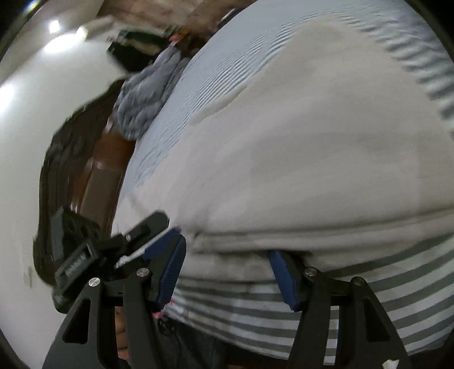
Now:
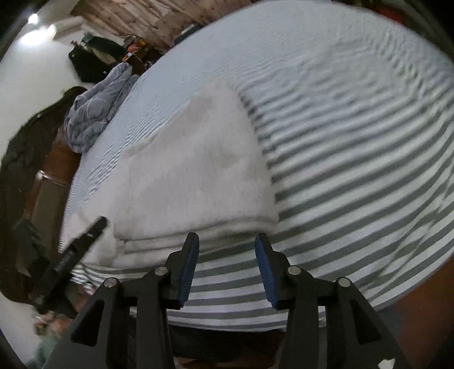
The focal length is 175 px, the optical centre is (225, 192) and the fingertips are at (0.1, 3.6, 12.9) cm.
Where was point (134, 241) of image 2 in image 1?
[212, 237]
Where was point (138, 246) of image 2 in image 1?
[218, 244]
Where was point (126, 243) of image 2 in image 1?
[198, 238]
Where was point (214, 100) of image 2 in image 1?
[334, 31]
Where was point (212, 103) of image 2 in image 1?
[333, 35]
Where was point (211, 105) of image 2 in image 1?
[332, 38]
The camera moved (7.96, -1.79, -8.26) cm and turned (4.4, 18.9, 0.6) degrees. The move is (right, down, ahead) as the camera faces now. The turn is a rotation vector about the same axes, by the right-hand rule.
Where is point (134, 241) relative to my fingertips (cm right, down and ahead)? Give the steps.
In image 1: (212, 237)
Lens distortion: too large to triangulate
Depth by eye ≈ 21.1 cm
Right of the camera ≈ -12.5 cm
Down from the camera ≈ 6.8 cm
From the fingertips = (right, down, depth) - fingertips = (-12.5, 6.8, 21.1) - (0.1, 3.6, 12.9) = (-12.6, 3.2, 8.2) cm
Between the fingers? no
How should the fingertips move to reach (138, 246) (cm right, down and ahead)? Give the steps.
In image 1: (218, 244)
Lens distortion: too large to triangulate
Depth by eye ≈ 20.6 cm
Right of the camera ≈ -11.7 cm
Down from the camera ≈ 7.2 cm
From the fingertips = (right, down, depth) - fingertips = (-11.7, 7.2, 20.6) - (0.1, 3.6, 12.9) = (-11.8, 3.6, 7.7) cm
Between the fingers? no
